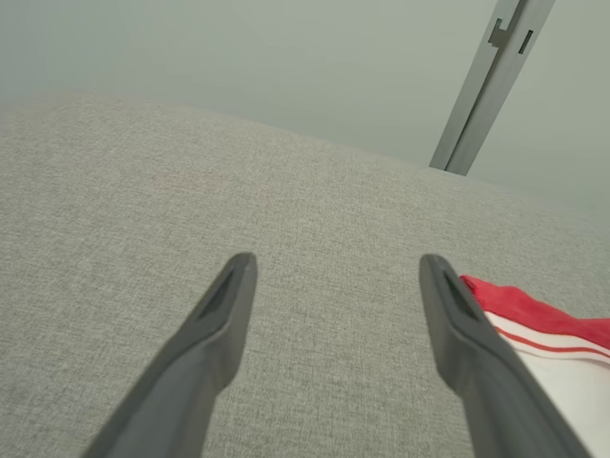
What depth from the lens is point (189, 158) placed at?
1.071 feet

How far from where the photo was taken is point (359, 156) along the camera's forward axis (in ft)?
1.346

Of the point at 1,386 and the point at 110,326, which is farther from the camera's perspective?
the point at 110,326

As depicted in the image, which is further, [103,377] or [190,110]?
[190,110]

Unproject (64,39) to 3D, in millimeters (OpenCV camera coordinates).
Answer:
(-383, -303, 662)

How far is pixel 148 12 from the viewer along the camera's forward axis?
2.066 feet

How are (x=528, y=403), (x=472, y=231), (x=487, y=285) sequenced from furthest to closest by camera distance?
1. (x=472, y=231)
2. (x=487, y=285)
3. (x=528, y=403)

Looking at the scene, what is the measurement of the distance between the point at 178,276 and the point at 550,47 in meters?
0.666

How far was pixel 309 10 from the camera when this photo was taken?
23.99 inches

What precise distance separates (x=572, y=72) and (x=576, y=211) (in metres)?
0.348

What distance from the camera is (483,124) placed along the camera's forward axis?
684 mm

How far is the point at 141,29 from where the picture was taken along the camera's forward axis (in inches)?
25.41

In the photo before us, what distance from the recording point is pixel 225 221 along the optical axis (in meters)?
0.269

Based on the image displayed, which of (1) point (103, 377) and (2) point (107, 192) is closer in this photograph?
(1) point (103, 377)

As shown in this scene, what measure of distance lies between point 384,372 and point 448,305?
130mm

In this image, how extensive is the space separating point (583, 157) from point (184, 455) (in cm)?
83.4

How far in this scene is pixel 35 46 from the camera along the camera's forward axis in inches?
26.44

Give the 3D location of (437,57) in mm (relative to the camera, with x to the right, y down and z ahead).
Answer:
(209, -270, 630)

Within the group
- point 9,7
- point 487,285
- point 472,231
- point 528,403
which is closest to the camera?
point 528,403

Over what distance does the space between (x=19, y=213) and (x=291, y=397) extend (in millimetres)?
194

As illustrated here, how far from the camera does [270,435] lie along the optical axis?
0.546 ft

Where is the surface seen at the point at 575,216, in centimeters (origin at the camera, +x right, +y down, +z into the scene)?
(27.6, -1.3, 39.5)

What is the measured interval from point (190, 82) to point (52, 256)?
53.4 centimetres
